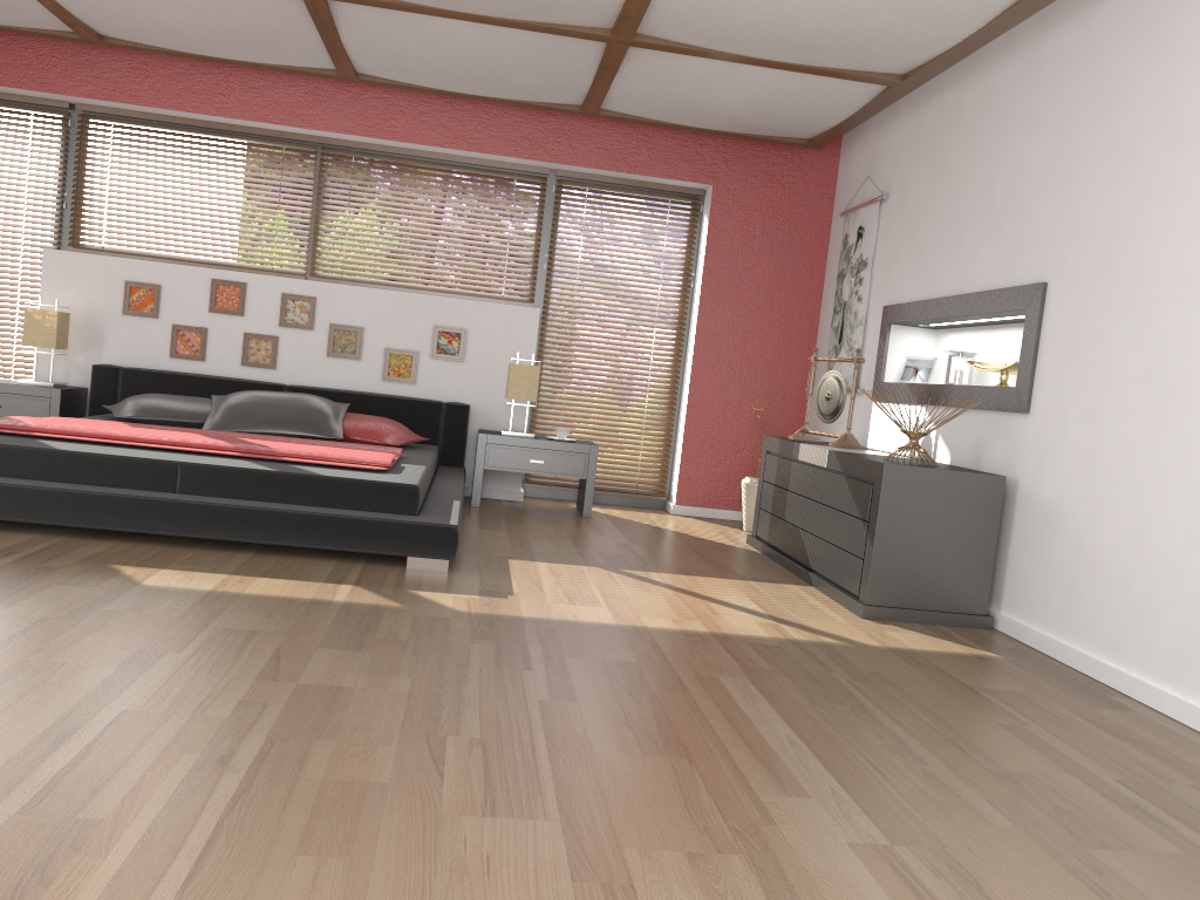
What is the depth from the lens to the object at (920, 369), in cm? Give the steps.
Edge pixels: (899, 381), (935, 358)
Physical size across the view ≈ 22.3 cm
Apparent size = √((935 - 899)² + (381 - 358)²) = 43 px
Focal length ≈ 1040 px
Depth = focal length × physical size / apparent size = 1040 × 22.3 / 43 = 539.3 cm
